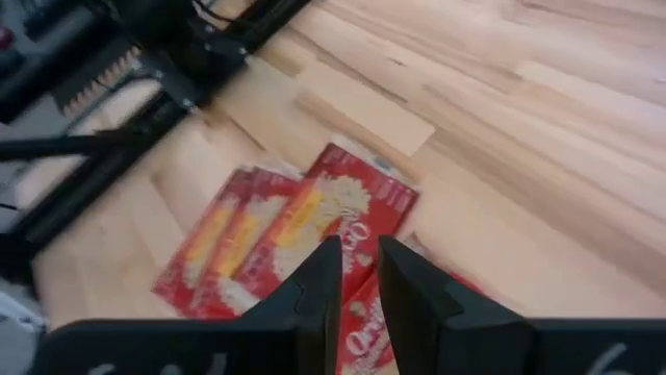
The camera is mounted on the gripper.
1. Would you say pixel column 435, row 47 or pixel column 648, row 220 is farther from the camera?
pixel column 435, row 47
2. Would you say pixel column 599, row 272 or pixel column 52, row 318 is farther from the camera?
pixel column 52, row 318
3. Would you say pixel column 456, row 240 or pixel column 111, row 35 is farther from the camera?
pixel column 111, row 35
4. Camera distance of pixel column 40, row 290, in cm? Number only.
43.8
